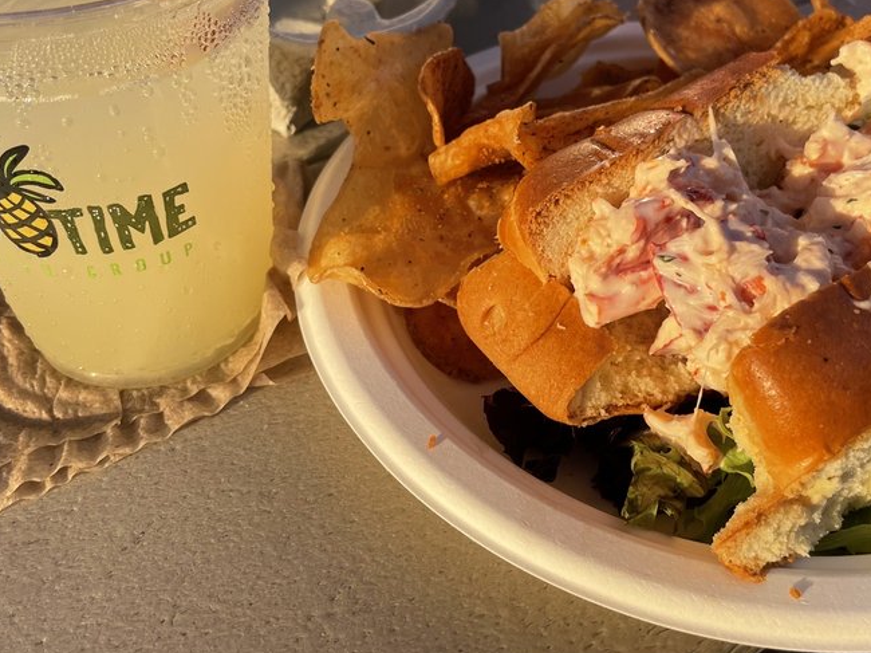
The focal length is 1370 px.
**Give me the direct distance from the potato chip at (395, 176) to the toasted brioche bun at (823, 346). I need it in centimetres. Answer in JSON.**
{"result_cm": 11.5}

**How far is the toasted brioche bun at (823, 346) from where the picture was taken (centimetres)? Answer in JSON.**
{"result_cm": 26.6}

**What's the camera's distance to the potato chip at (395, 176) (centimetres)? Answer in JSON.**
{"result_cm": 33.2}

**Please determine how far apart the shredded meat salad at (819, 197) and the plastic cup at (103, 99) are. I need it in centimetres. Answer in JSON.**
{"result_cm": 15.3}

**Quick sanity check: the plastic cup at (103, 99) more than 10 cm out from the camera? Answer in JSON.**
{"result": true}

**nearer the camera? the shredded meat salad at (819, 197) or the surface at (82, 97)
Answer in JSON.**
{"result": "surface at (82, 97)"}

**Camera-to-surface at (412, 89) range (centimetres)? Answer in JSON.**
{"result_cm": 33.6}

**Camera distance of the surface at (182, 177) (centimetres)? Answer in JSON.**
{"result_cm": 28.1}

